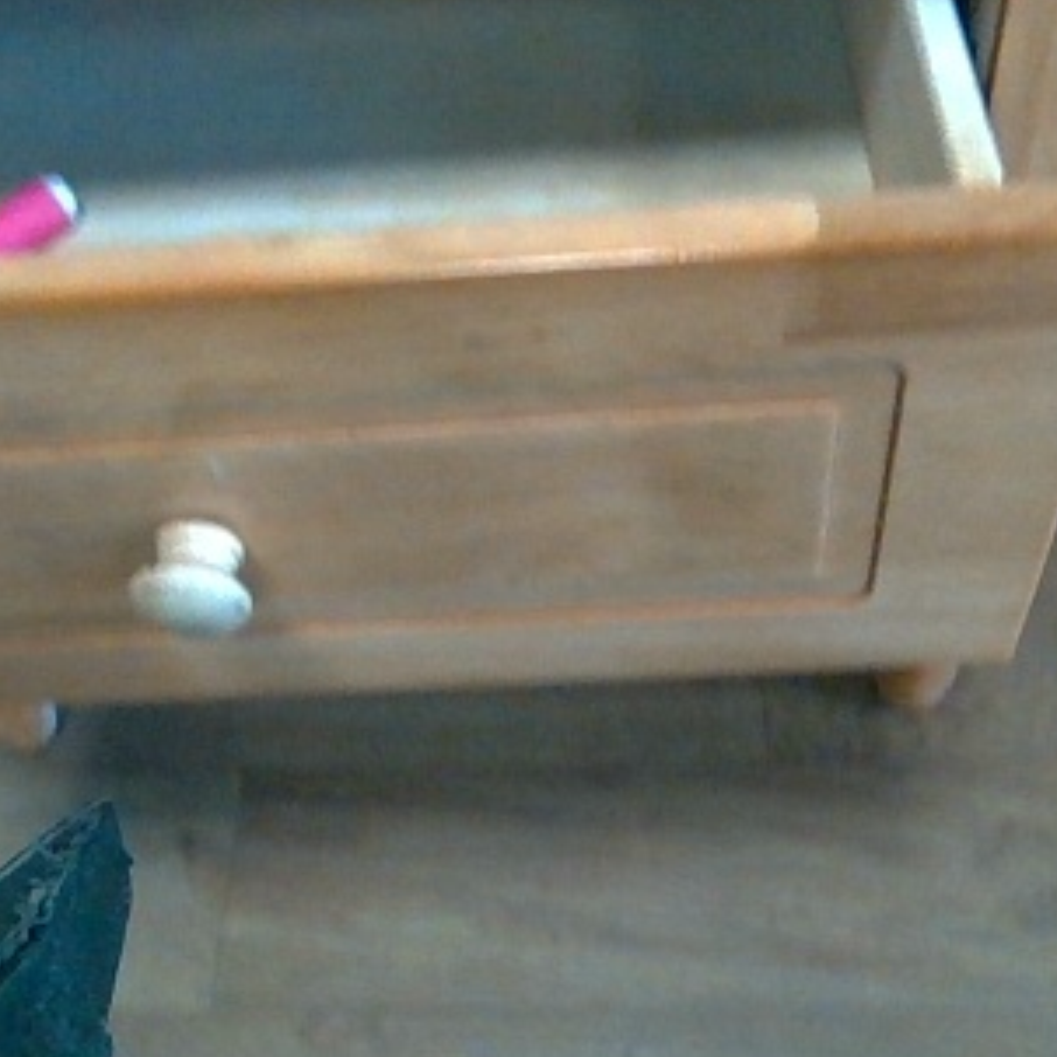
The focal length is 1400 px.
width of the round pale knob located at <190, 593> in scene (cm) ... 2.2
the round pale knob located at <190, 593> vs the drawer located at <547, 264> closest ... drawer
